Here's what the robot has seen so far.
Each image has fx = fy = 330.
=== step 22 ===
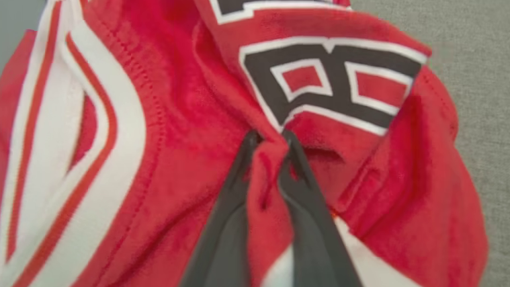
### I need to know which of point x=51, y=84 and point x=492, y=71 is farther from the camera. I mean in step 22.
I think point x=492, y=71.

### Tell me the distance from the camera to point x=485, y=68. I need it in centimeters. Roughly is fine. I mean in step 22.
17 cm.

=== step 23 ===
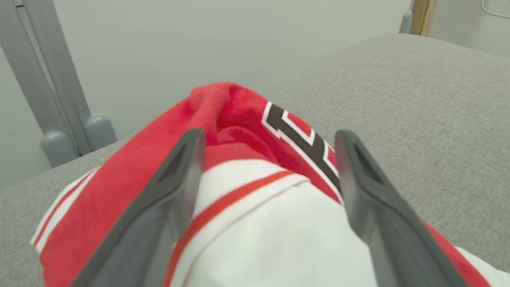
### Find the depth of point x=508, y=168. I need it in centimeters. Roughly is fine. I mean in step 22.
14 cm, roughly.

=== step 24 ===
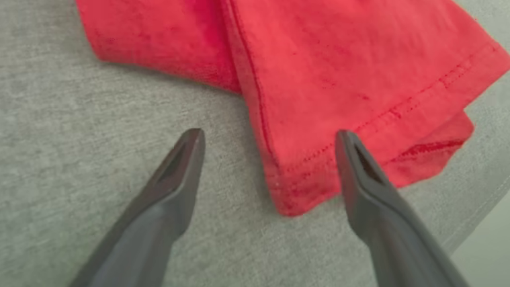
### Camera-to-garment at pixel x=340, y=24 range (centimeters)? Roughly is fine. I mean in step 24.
It's roughly 13 cm from the lens.

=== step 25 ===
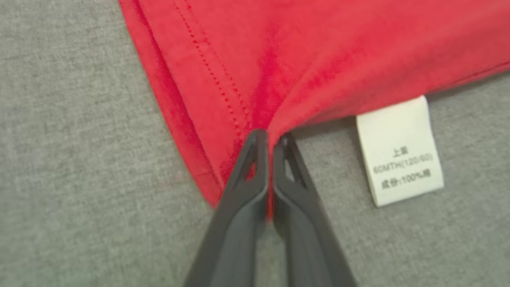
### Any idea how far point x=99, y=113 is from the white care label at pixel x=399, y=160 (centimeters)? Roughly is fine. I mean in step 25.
10 cm

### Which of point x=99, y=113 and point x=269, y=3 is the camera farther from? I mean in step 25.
Point x=269, y=3 is the more distant one.

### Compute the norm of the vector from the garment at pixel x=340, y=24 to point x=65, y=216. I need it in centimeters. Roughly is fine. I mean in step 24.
Roughly 12 cm in a straight line.

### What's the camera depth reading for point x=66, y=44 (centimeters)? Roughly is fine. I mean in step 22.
The depth is 14 cm.

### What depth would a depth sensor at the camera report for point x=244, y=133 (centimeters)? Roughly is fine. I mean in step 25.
Somewhere near 11 cm.

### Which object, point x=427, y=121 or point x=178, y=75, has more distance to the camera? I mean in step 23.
Point x=178, y=75, I'd say.

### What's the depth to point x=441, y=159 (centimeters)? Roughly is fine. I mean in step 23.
The camera is 28 cm from point x=441, y=159.

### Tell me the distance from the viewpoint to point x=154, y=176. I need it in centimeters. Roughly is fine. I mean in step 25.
About 10 cm from the camera.

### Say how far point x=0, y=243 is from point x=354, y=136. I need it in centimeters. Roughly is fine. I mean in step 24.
Around 10 cm.

